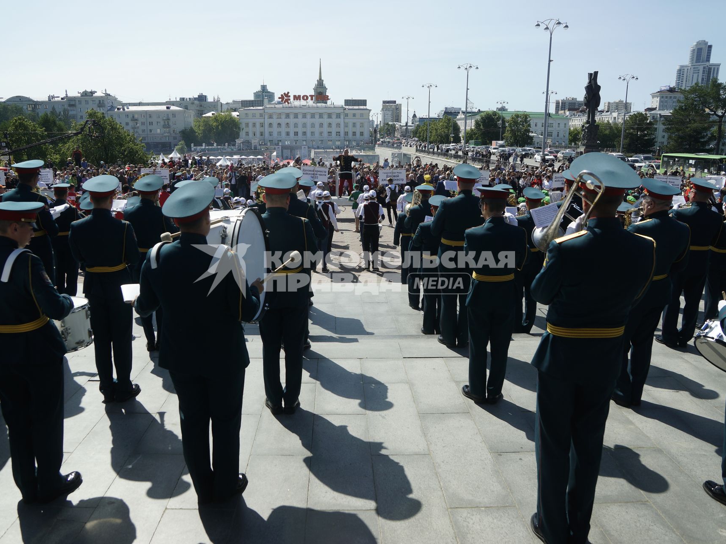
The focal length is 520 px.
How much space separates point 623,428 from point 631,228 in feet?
7.05

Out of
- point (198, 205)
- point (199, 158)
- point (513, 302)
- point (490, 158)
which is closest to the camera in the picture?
point (198, 205)

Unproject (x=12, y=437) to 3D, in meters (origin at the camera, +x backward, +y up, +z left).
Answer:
(-3.73, -1.19, 2.52)

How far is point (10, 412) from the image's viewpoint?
369cm

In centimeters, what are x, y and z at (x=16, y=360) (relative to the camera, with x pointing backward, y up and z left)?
(-358, -61, 240)

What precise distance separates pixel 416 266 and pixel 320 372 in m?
3.58

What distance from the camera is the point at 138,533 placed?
3.54 meters

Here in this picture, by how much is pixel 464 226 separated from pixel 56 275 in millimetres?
6784

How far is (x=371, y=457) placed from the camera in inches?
176

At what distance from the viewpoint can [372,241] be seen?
12492mm

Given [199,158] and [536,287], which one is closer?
[536,287]

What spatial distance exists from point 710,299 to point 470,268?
16.7ft

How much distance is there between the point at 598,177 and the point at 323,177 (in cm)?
1700

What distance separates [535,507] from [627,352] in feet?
8.42

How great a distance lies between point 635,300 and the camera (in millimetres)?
3467

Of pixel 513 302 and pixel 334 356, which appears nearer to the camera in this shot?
pixel 513 302

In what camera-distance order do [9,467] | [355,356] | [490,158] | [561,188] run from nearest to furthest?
[9,467], [355,356], [561,188], [490,158]

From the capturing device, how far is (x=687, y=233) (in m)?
5.75

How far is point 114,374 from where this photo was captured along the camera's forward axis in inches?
244

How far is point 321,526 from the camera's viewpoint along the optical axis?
3.62m

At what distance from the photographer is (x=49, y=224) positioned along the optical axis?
7227 millimetres

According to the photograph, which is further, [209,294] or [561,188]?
[561,188]

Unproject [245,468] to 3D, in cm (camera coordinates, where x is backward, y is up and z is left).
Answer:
(-429, -162, 97)
